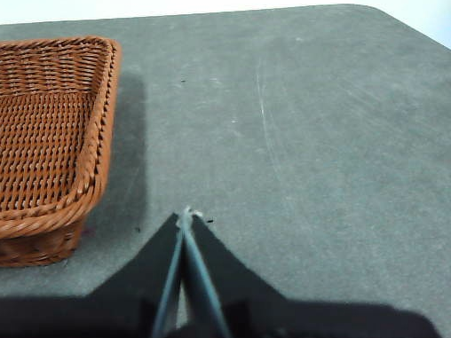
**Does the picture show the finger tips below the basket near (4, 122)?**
yes

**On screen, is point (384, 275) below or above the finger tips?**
below

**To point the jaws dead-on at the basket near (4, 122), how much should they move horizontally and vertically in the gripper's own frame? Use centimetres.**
left by 18.0 cm, then down by 5.1 cm

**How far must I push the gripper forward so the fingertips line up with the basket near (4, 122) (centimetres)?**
about 26.3 cm

